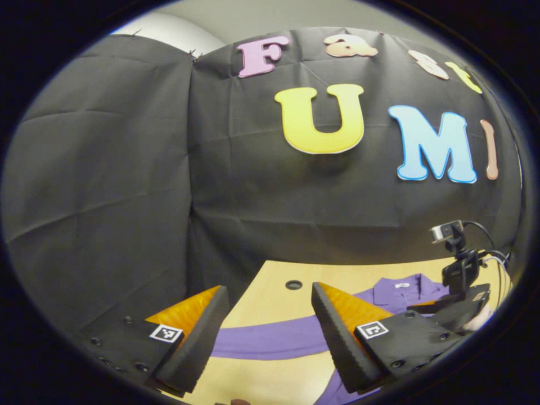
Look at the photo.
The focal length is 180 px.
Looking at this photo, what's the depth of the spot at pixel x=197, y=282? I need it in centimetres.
roughly 91.5 cm
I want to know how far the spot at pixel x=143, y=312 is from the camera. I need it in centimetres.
roughly 48.6 cm
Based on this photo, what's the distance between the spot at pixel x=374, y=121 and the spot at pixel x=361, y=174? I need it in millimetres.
roughly 254 mm
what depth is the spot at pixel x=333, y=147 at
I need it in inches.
roughly 25.1 in
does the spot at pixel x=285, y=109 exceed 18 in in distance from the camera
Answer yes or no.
yes
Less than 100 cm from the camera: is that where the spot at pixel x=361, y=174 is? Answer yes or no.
yes
